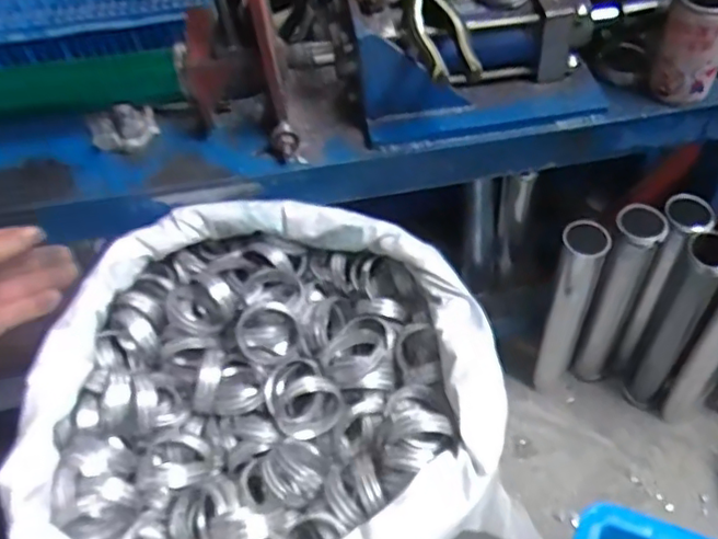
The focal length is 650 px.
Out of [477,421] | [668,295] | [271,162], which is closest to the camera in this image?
[477,421]

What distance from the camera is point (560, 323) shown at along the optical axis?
0.932m

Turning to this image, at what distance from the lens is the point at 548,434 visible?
3.190 feet

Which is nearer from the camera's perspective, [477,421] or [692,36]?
[477,421]

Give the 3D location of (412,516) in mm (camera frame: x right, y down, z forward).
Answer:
(38, 171, 454)

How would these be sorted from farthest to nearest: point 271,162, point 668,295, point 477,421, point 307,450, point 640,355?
point 640,355 > point 668,295 > point 271,162 > point 307,450 > point 477,421

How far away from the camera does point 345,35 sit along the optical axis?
59.6 centimetres

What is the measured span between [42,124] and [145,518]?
392 millimetres

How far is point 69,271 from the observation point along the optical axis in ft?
1.803

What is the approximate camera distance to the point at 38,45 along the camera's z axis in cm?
107.9

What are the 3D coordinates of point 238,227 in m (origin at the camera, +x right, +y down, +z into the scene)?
(-0.117, -0.042, 0.652)

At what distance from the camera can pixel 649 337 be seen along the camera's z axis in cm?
90.9

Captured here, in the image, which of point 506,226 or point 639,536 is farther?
point 506,226

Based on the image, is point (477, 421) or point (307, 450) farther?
point (307, 450)

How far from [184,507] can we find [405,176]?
1.206ft

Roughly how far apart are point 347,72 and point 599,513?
46.7cm

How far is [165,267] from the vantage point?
68.7 centimetres

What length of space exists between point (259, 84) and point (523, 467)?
0.651 m

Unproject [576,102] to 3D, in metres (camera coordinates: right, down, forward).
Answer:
(0.222, -0.170, 0.638)

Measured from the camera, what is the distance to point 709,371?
0.846 m

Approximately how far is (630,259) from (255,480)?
0.491 metres

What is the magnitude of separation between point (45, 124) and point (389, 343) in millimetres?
406

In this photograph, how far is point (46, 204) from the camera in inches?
26.15
